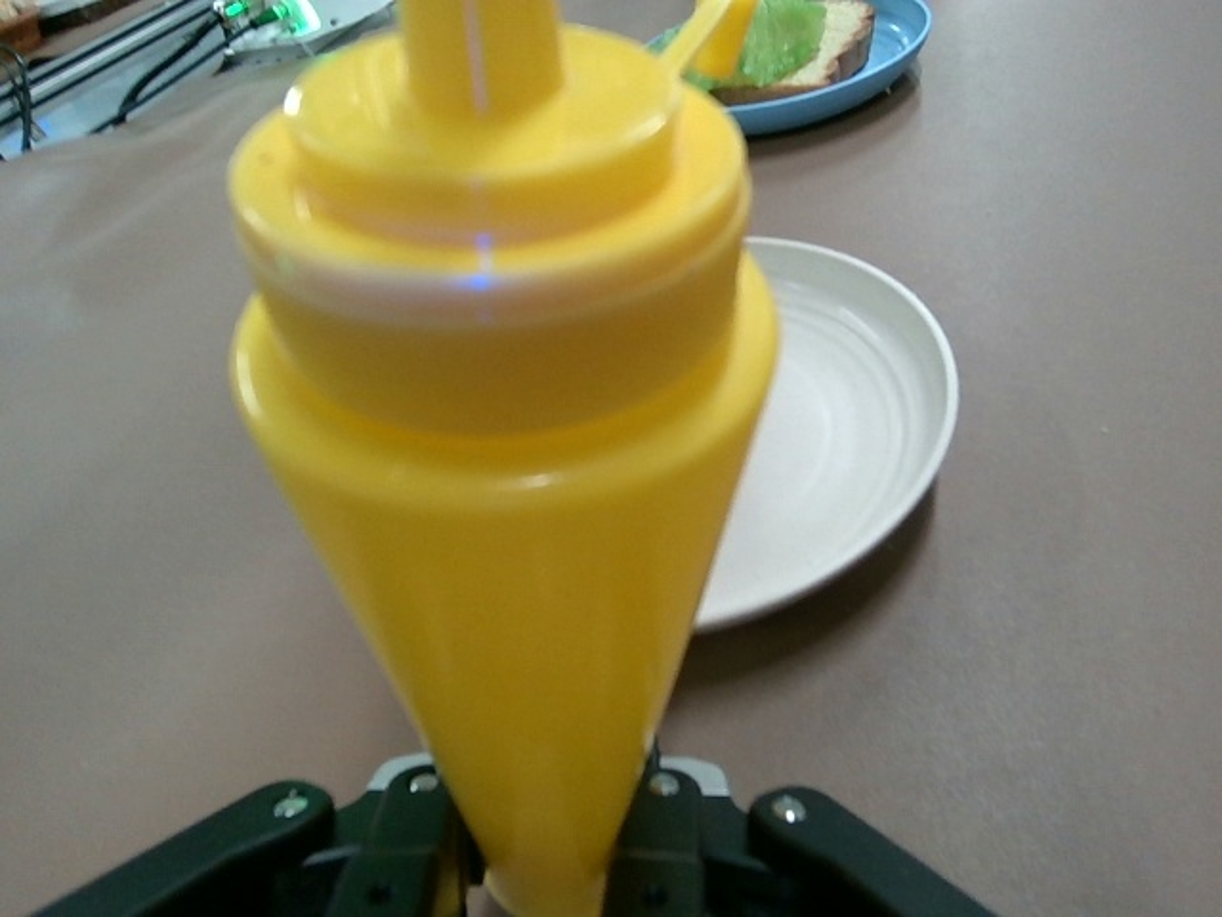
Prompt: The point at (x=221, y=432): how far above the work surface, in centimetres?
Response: 0.0

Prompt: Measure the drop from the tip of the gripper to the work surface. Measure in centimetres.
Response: 4.5

